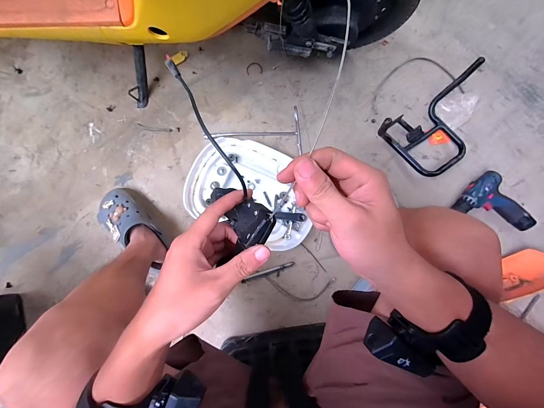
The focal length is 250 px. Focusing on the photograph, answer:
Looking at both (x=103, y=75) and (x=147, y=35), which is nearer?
(x=147, y=35)

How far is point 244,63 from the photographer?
0.789 meters

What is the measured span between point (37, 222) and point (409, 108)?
1.128 m

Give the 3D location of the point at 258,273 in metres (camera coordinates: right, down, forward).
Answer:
(-0.037, 0.192, 0.689)

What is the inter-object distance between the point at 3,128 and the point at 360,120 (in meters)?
1.047

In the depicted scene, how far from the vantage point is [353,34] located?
613mm

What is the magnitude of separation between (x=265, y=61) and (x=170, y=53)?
0.300 meters

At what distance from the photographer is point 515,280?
0.692 meters

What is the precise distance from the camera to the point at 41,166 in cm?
70.3

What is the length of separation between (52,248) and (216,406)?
62.3 cm

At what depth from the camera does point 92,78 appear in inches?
29.61

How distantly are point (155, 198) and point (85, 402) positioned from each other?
563 millimetres

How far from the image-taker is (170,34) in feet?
1.849

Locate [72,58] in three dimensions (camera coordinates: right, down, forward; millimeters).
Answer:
(-608, -444, 763)

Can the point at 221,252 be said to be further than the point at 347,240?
Yes

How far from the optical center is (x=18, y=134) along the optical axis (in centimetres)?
71.4

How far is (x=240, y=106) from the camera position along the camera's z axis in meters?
0.769

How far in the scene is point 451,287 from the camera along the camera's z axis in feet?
0.655

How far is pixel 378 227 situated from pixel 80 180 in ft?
2.664

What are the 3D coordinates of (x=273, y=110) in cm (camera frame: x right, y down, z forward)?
(0.4, -28.9, 77.1)

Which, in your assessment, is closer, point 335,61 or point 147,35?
point 147,35

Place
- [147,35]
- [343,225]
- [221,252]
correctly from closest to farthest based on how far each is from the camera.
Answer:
[343,225]
[221,252]
[147,35]

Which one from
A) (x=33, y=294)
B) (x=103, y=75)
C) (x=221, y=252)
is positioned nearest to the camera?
(x=221, y=252)
